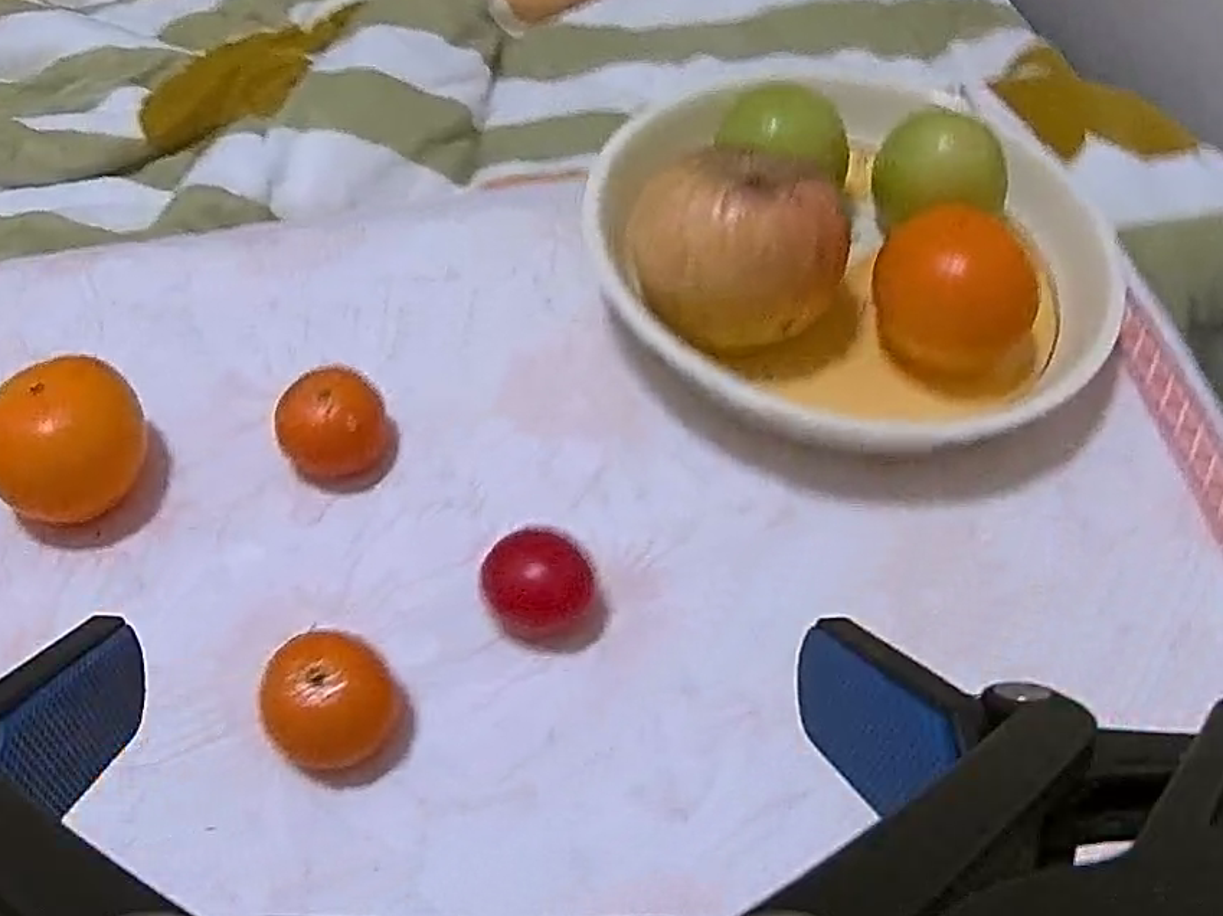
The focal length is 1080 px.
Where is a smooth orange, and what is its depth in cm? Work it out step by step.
Pixel: (323, 700)
Endpoints: (291, 640), (364, 762)
Span in the image = √((364 - 291)² + (762 - 640)²) = 142 px
Actual span ≈ 3.7 cm
Depth = focal length · actual span / span in the image = 1080 · 3.7 / 142 = 28.1 cm
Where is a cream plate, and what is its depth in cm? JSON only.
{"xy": [1076, 245], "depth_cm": 35.5}
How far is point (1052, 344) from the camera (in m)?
0.343
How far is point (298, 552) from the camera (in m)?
0.326
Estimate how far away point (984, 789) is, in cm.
7.2
